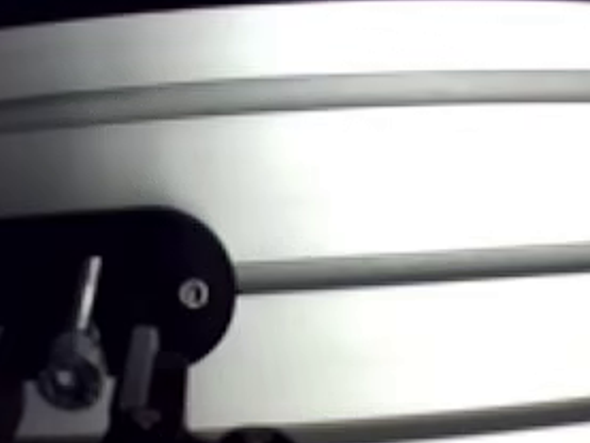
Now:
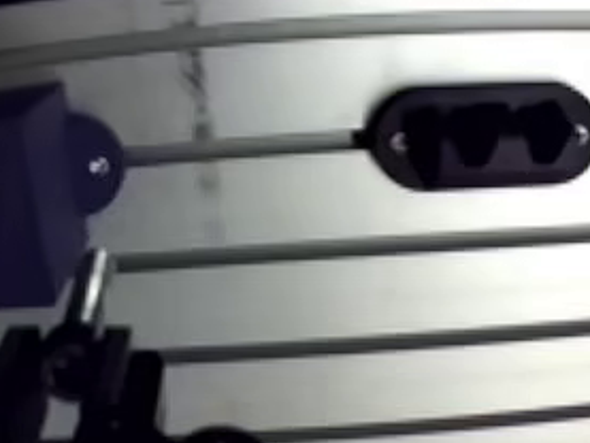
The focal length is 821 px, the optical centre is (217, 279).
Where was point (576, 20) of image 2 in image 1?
[202, 100]
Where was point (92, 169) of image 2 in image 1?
out of view
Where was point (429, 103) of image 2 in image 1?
out of view
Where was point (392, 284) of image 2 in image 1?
out of view
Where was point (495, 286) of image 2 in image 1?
out of view
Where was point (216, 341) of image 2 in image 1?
out of view
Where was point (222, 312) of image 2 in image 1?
out of view
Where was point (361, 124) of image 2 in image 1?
out of view
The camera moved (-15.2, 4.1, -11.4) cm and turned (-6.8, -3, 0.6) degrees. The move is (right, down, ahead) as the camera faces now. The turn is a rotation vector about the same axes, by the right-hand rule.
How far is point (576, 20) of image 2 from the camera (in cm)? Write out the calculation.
Match in image 1: (202, 100)
Lens distortion: too large to triangulate
Depth by eye ≈ 32.3 cm
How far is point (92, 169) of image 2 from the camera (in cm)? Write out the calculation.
Match in image 1: out of view, so can't triangulate
Depth by eye ≈ 34.8 cm
